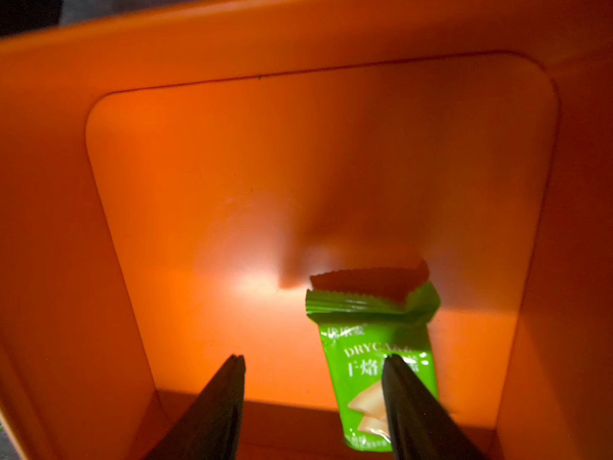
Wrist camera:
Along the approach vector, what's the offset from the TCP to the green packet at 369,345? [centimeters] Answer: 1.3 centimeters
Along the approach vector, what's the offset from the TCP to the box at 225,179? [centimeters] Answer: 4.3 centimeters
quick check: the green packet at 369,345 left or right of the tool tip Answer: Right
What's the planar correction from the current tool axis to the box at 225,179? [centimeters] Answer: Left: 3.7 centimeters; up: 5.5 centimeters
